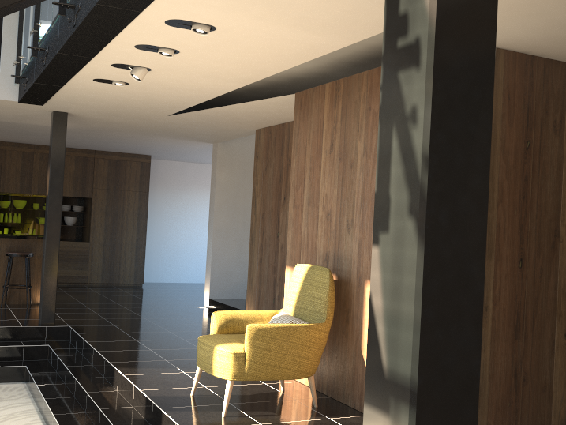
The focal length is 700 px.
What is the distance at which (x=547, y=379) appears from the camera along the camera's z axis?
4.99 metres

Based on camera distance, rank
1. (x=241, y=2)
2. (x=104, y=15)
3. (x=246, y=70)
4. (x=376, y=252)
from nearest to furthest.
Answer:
(x=376, y=252), (x=241, y=2), (x=104, y=15), (x=246, y=70)

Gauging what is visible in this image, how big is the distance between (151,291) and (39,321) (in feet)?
15.1

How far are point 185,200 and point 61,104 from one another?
744 cm

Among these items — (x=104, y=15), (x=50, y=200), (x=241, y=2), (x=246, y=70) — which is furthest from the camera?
(x=50, y=200)

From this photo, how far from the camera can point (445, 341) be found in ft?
4.69

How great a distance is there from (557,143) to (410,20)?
3931 millimetres

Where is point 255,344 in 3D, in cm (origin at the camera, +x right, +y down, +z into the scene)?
(-20, 97, 515)

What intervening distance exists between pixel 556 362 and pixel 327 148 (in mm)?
2515

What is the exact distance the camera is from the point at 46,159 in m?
13.4

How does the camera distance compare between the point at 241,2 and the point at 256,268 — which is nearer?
the point at 241,2

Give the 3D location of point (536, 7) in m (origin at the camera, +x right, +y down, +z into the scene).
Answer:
(1.40, -1.13, 3.90)

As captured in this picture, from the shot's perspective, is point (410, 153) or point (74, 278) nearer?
point (410, 153)

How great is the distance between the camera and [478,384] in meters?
1.47

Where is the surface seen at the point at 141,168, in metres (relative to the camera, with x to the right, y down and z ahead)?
(-2.89, -0.90, 14.24)

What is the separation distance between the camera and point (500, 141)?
478 cm

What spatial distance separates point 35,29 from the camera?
6.14m

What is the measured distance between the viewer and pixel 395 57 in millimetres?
1514

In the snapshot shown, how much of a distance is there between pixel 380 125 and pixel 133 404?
491 cm

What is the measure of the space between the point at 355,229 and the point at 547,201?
4.81 ft

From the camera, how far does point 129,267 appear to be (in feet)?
46.4

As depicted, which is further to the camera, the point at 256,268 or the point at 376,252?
the point at 256,268

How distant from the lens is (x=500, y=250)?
15.7 ft
